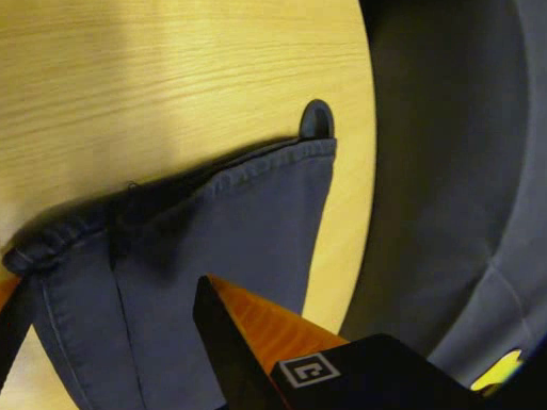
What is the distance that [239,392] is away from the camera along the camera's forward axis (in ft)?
0.322

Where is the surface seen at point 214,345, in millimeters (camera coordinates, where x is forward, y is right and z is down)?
(129, -18, 65)

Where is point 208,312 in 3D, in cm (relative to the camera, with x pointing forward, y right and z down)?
(14.1, -2.4, 5.3)

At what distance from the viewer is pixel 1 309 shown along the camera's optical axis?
0.299ft

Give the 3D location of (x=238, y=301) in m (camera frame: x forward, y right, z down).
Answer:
(0.136, -0.011, 0.045)

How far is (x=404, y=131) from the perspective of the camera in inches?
14.30

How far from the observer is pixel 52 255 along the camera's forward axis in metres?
0.123

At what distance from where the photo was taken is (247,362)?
95 millimetres

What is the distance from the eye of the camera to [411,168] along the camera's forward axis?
0.371 metres

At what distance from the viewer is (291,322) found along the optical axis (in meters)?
0.124

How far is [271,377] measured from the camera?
0.088m

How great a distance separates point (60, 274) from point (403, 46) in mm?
380

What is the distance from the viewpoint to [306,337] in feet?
0.371
